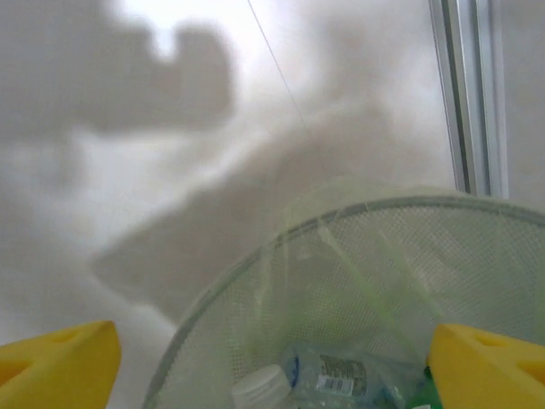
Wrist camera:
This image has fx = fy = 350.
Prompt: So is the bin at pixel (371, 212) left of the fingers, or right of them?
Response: Right.

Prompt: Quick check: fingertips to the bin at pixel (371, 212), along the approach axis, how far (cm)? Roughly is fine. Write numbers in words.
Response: Sixteen centimetres.

